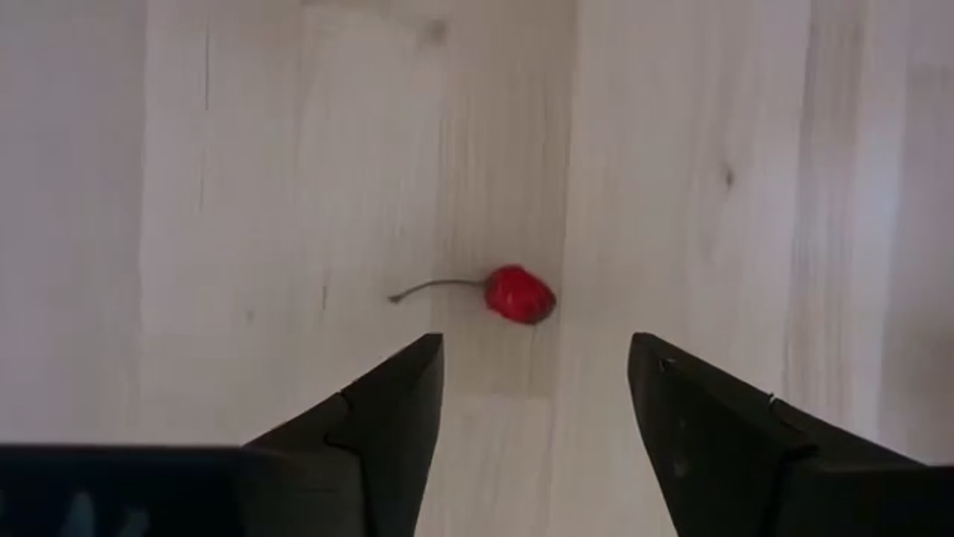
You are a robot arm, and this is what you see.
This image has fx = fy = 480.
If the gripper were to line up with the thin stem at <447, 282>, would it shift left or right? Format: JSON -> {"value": "left"}
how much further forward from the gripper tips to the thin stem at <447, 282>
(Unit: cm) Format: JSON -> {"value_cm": 6.7}
